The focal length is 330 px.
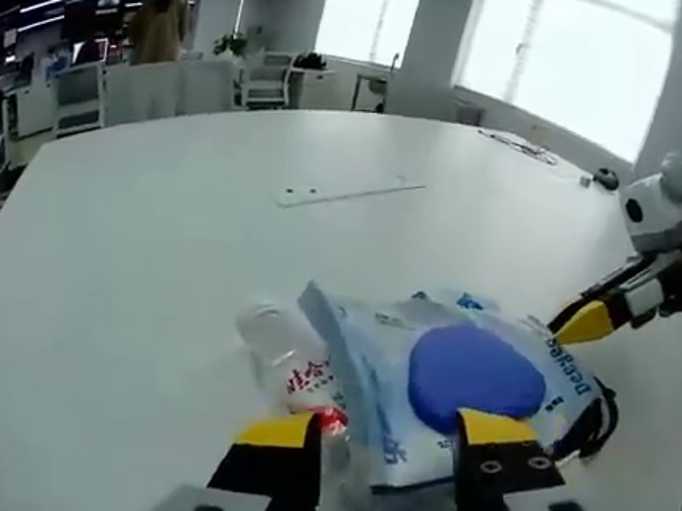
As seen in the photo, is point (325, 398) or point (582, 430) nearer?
point (325, 398)

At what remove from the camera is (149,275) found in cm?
27.7

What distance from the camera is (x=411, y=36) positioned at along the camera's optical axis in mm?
2736

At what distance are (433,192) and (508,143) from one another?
1.10 meters

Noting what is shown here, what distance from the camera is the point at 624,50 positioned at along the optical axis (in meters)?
1.33

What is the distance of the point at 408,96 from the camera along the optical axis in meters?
1.63

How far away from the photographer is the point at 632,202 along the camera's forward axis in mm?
205

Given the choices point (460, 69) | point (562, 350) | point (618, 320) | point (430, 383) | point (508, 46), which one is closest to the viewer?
point (430, 383)

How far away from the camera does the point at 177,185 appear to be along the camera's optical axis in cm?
43.4

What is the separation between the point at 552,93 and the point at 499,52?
0.60 meters

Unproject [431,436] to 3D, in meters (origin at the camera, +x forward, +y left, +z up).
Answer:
(0.131, -0.039, -0.083)

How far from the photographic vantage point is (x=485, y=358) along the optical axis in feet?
0.61

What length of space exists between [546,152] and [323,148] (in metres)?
1.53

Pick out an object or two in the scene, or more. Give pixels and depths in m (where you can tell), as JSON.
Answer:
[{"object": "smooth white round table", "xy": [113, 304], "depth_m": 0.238}, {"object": "crinkly blue-ovaled plastic pack", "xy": [449, 375], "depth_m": 0.165}, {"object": "large white table", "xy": [159, 257], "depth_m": 0.300}, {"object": "person", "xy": [159, 25]}]

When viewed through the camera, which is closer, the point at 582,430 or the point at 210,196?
the point at 582,430

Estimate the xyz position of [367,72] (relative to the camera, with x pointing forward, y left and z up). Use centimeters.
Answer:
(332.8, -23.8, 206.2)

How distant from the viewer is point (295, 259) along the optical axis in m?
0.33

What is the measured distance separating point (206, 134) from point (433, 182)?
1.647 feet
